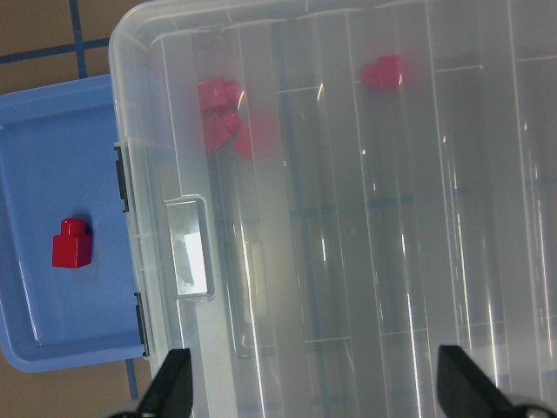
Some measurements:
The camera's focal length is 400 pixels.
Q: Roughly how long would you say the red block located at (70,245) is? Give it in centimeters. Answer in JSON.
A: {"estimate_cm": 6.0}
Q: i need the depth for the red block located at (70,245)
Give it in centimeters. Answer in JSON.
A: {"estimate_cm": 47.4}
